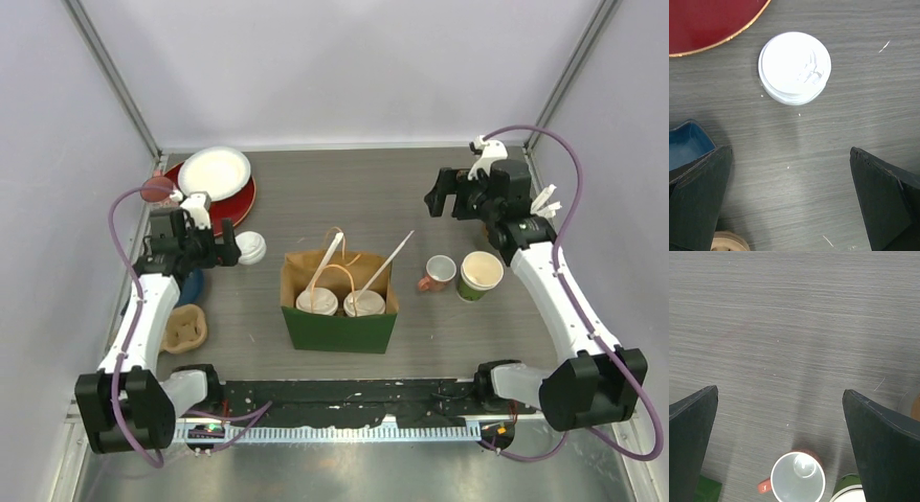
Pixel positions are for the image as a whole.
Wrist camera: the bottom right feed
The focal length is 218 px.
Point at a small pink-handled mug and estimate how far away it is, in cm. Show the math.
Position in the image: (797, 477)
Edges: (771, 475), (824, 475)
Span in the image = 824 - 771 = 53 px
Real span ≈ 6.7 cm
Depth = focal length × real span / span in the image = 218 × 6.7 / 53 = 27.6 cm
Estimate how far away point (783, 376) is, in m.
0.391
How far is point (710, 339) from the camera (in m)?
0.439
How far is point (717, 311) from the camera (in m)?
0.449
